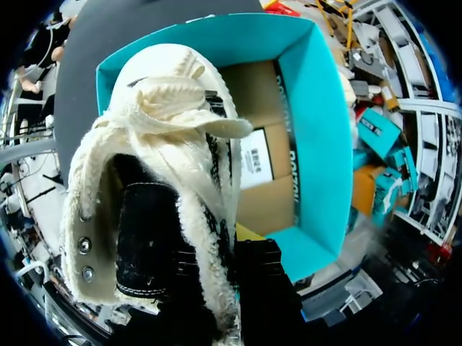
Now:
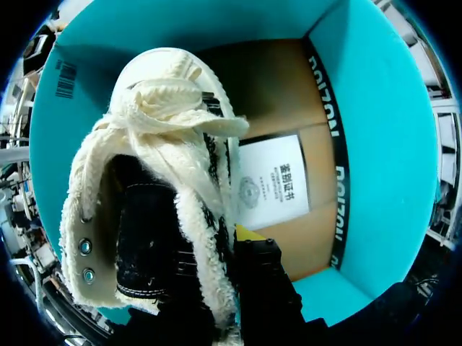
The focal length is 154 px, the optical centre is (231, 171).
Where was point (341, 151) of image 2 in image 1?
[293, 141]
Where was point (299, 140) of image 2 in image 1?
[264, 133]
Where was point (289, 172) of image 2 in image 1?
[257, 154]
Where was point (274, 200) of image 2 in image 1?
[247, 171]
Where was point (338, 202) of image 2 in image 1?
[292, 175]
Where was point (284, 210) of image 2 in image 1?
[254, 178]
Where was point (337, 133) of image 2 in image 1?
[290, 130]
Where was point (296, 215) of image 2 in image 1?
[263, 182]
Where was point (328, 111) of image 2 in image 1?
[286, 114]
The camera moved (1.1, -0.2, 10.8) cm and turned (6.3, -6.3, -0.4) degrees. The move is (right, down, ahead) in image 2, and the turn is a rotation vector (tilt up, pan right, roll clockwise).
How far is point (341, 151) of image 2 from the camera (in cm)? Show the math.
Match in image 1: (293, 141)
Lens distortion: too large to triangulate
Estimated depth ≈ 15.6 cm
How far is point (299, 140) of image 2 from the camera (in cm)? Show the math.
Match in image 1: (264, 133)
Lens distortion: too large to triangulate
Estimated depth ≈ 17.6 cm
